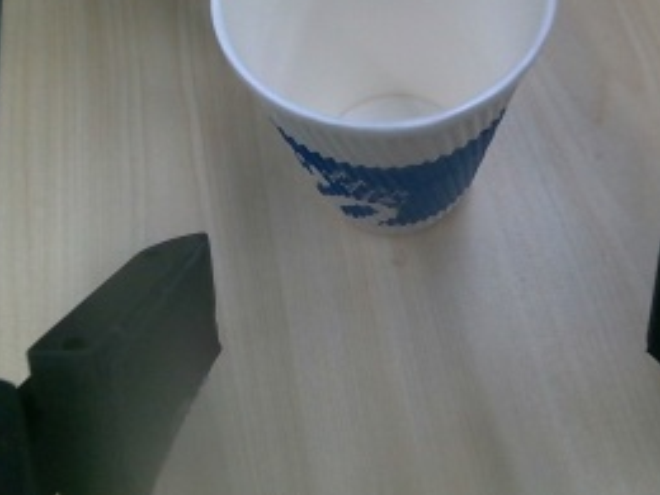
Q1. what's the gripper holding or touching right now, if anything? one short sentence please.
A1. the gripper isn't holding anything, and its jaws are open.

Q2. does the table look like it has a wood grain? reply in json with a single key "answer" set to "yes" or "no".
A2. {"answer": "yes"}

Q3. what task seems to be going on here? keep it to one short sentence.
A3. the gripper seems to be moving in to pick up a paper cup.

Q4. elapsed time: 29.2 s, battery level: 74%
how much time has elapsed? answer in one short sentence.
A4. 29.2 seconds have elapsed.

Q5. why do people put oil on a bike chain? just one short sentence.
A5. oil cuts down friction and helps keep the chain from rusting.

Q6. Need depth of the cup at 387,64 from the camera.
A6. 19.9 cm.

